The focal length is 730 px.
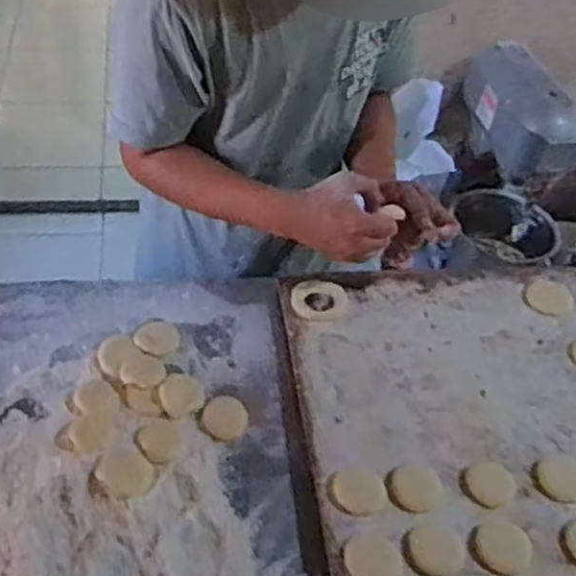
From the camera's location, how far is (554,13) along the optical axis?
182.7 centimetres

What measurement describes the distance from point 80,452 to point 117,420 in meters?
0.06

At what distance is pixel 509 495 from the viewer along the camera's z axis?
79.1cm

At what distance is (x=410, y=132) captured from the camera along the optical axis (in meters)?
1.88

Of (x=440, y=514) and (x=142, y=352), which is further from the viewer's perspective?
(x=142, y=352)

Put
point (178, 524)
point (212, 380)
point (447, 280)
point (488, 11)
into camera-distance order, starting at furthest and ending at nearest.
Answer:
point (488, 11) > point (447, 280) > point (212, 380) > point (178, 524)

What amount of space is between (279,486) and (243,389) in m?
0.12

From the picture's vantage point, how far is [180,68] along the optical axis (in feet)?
2.67

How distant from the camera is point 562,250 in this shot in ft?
6.61

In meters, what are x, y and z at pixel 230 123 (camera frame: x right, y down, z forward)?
(-0.070, -0.203, 0.889)

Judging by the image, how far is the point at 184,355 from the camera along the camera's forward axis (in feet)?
2.86

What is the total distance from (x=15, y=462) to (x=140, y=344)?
0.19m

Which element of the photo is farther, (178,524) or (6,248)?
(6,248)

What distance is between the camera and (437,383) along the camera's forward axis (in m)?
0.88

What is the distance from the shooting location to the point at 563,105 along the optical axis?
169.3cm

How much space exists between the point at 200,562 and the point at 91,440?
166 mm

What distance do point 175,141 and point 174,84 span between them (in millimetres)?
78

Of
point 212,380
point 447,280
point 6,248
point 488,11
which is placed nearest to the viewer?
point 212,380

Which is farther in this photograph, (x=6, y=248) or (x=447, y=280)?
(x=6, y=248)

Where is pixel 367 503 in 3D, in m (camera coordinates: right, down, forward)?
(0.078, 0.215, 0.760)

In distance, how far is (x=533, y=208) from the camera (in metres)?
2.00

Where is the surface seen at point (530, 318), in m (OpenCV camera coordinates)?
(0.306, 0.037, 0.961)

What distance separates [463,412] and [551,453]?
9.8cm
